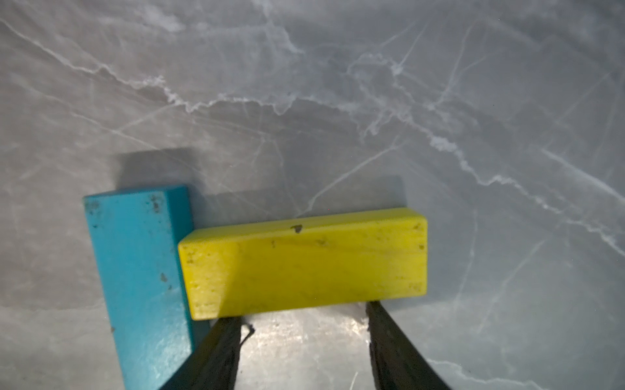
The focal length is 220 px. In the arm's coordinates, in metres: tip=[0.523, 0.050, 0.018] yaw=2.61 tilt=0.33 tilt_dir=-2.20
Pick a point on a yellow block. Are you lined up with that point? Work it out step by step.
Yellow block: at (305, 264)
Going straight down, the gripper lands at: (307, 308)
Gap right in the picture ≈ -0.001 m
Gap up in the picture ≈ 0.027 m
Picture right, in the arm's axes = (cos(yaw), sin(yaw)) = (cos(2.61), sin(2.61)) = (-0.862, 0.507)
Picture up, in the arm's axes = (-sin(yaw), cos(yaw)) = (-0.507, -0.862)
Move = gap right × picture right + gap up × picture up = -0.001 × (-0.862, 0.507) + 0.027 × (-0.507, -0.862) = (-0.013, -0.024) m
Goal = tip + move = (0.523, 0.050) + (-0.013, -0.024) = (0.510, 0.026) m
Length of the move = √((-0.013)² + (-0.024)²) = 0.027 m
Lined up (within 0.02 m)? 0.027 ≥ 0.02, so no
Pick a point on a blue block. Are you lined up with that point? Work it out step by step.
Blue block: at (135, 264)
Going straight down, the gripper lands at: (307, 308)
Gap right in the picture ≈ -0.061 m
Gap up in the picture ≈ 0.028 m
Picture right, in the arm's axes = (cos(yaw), sin(yaw)) = (cos(2.61), sin(2.61)) = (-0.862, 0.507)
Picture up, in the arm's axes = (-sin(yaw), cos(yaw)) = (-0.507, -0.862)
Move = gap right × picture right + gap up × picture up = -0.061 × (-0.862, 0.507) + 0.028 × (-0.507, -0.862) = (0.038, -0.055) m
Goal = tip + move = (0.523, 0.050) + (0.038, -0.055) = (0.561, -0.005) m
Length of the move = √(0.038² + (-0.055)²) = 0.067 m
Lined up (within 0.02 m)? 0.067 ≥ 0.02, so no
